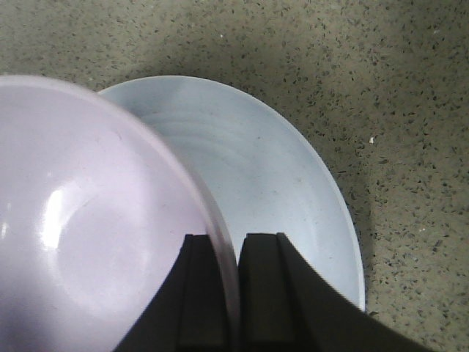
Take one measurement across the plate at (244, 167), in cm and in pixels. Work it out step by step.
Real size ~ 15.6 cm
Edge pixels: (169, 76), (363, 309)
Size in pixels = sqrt((363 - 169)**2 + (309 - 76)**2) = 303 px
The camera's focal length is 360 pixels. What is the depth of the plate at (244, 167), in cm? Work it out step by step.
Distance from the camera = focal length * real size / size in pixels = 360 * 15.6 / 303 = 18.5 cm
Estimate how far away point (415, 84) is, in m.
0.19
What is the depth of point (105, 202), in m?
0.15
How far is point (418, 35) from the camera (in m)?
0.20
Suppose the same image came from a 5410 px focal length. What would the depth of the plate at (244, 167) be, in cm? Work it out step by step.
Distance from the camera = focal length * real size / size in pixels = 5410 * 15.6 / 303 = 278.5 cm
